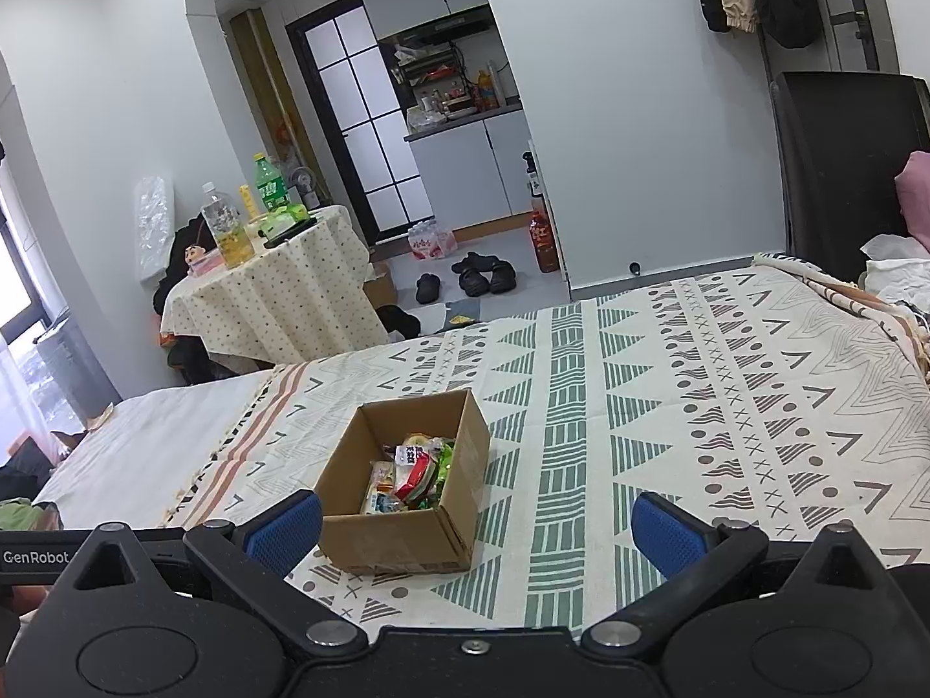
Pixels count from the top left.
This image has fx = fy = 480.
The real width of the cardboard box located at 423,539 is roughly 17.5 cm.
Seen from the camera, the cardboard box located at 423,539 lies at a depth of 41.5 cm.
